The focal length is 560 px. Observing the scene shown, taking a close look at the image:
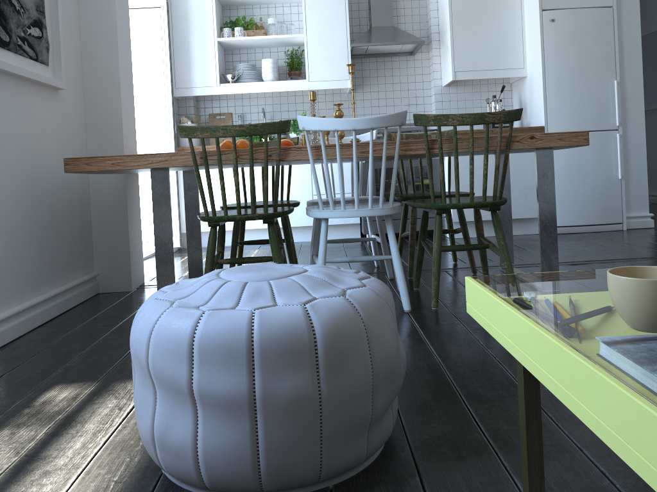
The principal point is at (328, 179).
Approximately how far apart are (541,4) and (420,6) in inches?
47.2

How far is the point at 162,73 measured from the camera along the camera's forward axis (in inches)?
523

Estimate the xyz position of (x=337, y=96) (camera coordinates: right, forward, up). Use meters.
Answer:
(0.09, 5.36, 0.78)

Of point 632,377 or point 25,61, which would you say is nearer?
point 25,61

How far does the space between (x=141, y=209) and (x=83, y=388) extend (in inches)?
466

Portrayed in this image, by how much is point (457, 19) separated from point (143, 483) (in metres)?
4.46

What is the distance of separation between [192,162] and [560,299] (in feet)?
18.0

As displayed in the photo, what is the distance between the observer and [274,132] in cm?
231

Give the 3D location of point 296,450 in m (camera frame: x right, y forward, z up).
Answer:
(-0.06, 1.01, -0.49)

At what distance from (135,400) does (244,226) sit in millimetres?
2189

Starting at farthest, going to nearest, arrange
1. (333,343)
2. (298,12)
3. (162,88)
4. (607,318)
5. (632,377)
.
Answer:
(162,88)
(632,377)
(607,318)
(298,12)
(333,343)

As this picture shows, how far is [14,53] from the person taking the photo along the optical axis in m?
2.39

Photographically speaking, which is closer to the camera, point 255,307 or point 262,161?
point 255,307

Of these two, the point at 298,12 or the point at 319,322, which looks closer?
the point at 319,322

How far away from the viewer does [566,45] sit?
4.52m

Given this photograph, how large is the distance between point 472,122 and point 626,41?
10.2 ft

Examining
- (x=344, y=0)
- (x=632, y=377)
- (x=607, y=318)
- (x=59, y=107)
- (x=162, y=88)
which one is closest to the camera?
(x=59, y=107)

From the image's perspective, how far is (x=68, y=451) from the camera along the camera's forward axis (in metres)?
1.28

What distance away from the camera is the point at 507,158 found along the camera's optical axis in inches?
94.4

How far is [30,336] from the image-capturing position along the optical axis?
2.29 m

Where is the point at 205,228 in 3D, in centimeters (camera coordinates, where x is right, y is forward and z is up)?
(-105, 485, -43)

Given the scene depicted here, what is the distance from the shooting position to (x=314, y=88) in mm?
4982

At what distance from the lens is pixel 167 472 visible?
110 centimetres
